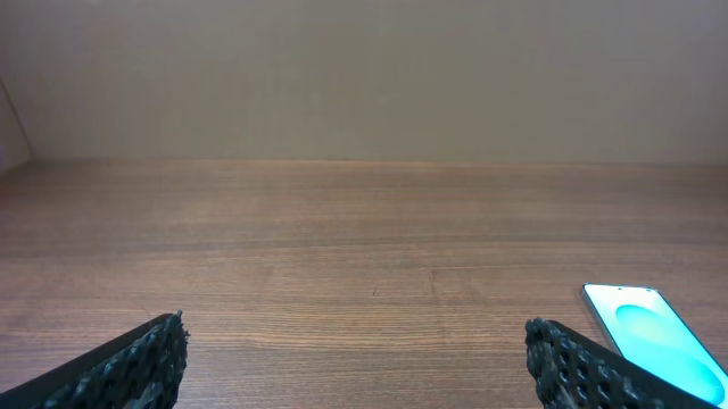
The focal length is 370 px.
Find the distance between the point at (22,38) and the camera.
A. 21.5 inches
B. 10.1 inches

A

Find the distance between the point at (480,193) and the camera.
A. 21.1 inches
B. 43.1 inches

A

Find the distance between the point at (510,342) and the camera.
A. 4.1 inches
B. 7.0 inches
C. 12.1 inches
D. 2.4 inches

C

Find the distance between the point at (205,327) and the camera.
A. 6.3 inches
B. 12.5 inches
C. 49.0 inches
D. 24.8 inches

B

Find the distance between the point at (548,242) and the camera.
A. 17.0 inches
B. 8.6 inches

A

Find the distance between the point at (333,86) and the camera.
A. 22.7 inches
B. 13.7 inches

A

